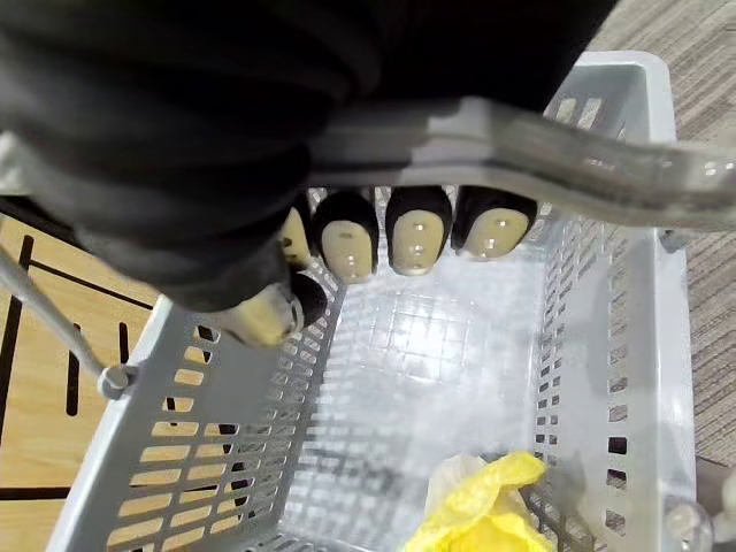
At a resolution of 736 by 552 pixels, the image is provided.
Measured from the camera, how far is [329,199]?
9.0 centimetres

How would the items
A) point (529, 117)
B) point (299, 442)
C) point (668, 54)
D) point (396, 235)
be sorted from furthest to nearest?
point (668, 54), point (299, 442), point (396, 235), point (529, 117)

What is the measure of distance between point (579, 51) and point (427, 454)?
0.325 meters

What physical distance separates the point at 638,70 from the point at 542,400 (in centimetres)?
20.6

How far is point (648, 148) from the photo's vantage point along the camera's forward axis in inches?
2.38

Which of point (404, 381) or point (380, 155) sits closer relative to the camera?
point (380, 155)

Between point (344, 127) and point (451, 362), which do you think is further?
point (451, 362)

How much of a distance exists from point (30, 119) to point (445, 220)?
77 millimetres

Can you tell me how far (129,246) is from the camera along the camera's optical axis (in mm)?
55

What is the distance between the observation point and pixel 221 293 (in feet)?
0.226

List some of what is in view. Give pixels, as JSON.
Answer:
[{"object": "cabbage", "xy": [489, 519]}]

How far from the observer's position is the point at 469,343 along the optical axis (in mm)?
339

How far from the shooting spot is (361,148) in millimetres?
62

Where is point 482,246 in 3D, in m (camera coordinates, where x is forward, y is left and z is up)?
(0.094, -0.034, 0.011)

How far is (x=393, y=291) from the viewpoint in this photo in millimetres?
352

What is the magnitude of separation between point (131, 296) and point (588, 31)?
753 mm

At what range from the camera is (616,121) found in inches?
8.17

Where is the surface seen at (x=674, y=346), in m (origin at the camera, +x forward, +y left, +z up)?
(0.124, -0.114, -0.021)
